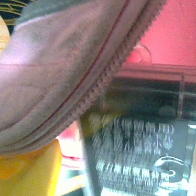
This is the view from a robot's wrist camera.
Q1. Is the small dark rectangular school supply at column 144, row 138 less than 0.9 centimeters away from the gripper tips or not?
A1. No

